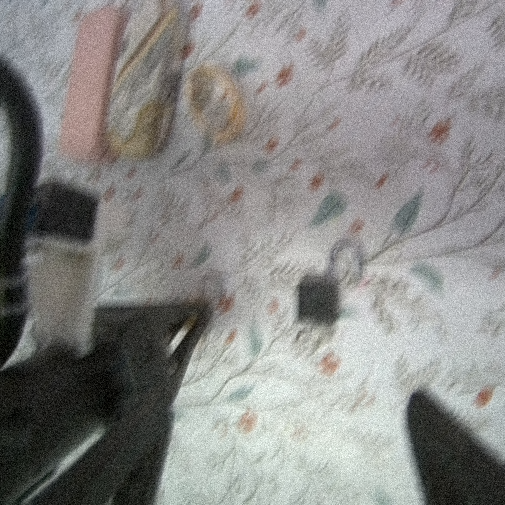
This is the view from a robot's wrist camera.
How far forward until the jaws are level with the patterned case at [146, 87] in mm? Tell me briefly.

It's 253 millimetres.

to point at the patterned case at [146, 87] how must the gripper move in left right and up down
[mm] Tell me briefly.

I'd say 137 millimetres left and 93 millimetres up.

